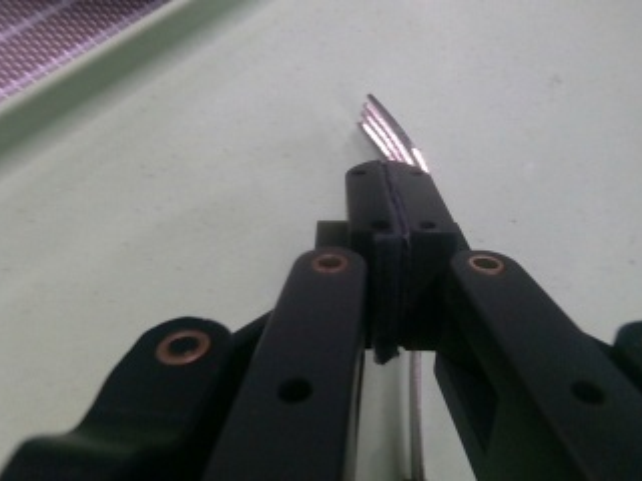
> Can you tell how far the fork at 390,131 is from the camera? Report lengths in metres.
approx. 0.133 m
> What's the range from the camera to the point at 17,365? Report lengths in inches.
approx. 4.1 in
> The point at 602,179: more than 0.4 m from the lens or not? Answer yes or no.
no
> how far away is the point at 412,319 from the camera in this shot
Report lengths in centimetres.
approx. 8.6 cm
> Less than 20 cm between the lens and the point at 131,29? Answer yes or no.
yes
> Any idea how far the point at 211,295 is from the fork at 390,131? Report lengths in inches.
approx. 2.8 in
